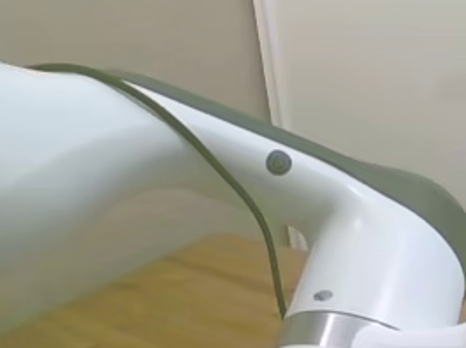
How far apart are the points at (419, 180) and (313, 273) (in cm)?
8.2
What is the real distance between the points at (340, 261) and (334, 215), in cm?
3.2
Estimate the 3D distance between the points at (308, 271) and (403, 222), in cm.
6.1
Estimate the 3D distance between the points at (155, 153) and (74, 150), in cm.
4.6
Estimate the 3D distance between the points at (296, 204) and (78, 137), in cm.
13.3
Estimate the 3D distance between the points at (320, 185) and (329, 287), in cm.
5.9
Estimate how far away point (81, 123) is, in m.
0.323
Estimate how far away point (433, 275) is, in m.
0.372
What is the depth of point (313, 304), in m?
0.364
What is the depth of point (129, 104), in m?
0.347
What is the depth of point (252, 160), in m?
0.378
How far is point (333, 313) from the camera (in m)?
0.352
